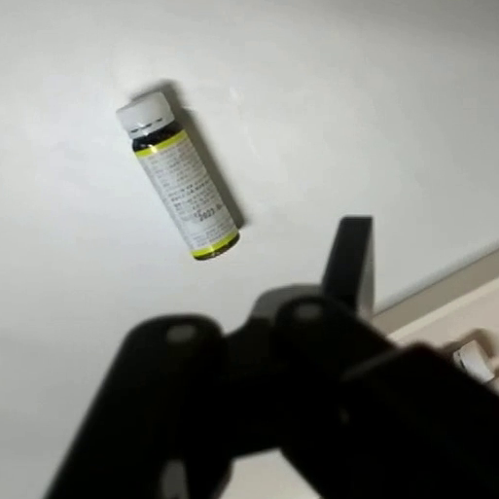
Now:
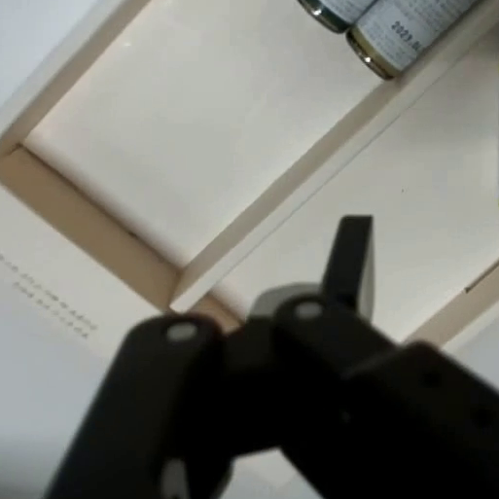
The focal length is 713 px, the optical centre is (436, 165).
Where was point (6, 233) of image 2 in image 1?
out of view
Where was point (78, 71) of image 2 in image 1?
hidden
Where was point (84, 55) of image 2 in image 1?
hidden
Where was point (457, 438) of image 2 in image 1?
on the gripper
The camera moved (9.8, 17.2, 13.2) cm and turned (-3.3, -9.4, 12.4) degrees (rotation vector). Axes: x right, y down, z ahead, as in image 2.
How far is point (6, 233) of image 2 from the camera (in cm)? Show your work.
Same point in image 1: out of view, so can't triangulate
Depth by eye: about 27.0 cm
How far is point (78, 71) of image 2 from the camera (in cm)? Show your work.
Same point in image 1: hidden, so can't triangulate
Depth by eye: about 26.6 cm
